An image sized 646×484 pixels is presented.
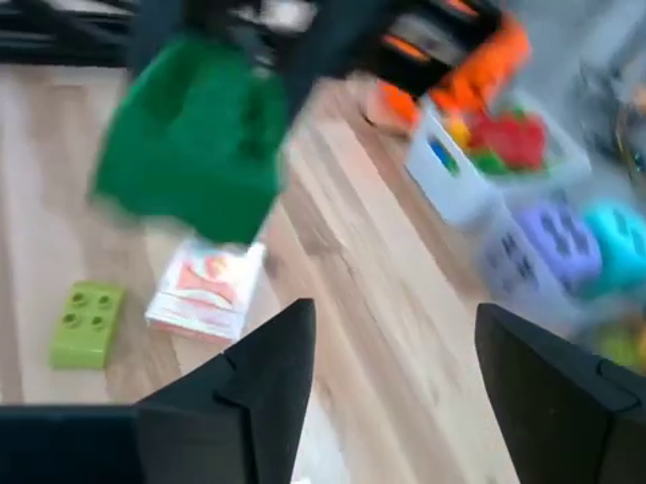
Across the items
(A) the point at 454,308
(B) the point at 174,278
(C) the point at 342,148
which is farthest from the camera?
(C) the point at 342,148

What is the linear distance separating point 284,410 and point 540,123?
0.524m

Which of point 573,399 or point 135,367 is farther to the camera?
point 135,367

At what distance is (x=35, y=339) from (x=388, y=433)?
256 millimetres

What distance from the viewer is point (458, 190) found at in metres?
0.456

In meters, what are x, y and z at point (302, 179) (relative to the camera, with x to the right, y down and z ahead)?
(-0.021, -0.067, 0.472)

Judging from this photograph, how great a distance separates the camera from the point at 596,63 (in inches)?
127.10

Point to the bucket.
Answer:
(464,67)

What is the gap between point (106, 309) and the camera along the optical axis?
12.40 inches

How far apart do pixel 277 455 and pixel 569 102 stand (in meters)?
3.478

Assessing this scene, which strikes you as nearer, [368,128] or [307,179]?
[307,179]

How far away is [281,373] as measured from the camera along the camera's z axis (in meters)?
0.075

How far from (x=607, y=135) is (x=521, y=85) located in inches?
26.05

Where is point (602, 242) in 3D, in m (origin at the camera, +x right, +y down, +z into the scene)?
(0.281, 0.001, 0.418)

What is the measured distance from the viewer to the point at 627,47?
10.131 feet

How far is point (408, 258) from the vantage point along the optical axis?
1.451 feet

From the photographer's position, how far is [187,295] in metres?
0.334

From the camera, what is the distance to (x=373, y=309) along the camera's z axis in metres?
0.393
